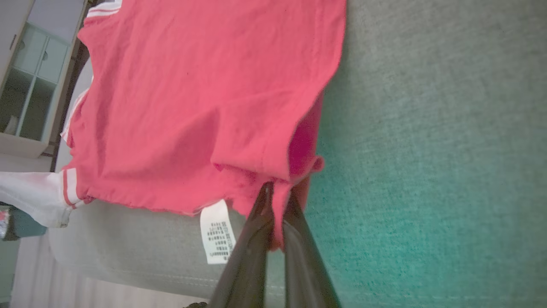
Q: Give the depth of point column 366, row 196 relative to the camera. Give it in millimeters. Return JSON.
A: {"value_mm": 103}
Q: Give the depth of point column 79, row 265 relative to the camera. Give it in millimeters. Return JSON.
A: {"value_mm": 313}
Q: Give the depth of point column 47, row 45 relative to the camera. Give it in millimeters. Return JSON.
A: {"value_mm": 1662}
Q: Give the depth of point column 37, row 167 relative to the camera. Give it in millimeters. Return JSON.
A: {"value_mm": 1640}
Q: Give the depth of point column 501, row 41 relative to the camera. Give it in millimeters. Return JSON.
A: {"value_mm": 78}
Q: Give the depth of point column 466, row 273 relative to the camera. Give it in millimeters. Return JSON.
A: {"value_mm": 84}
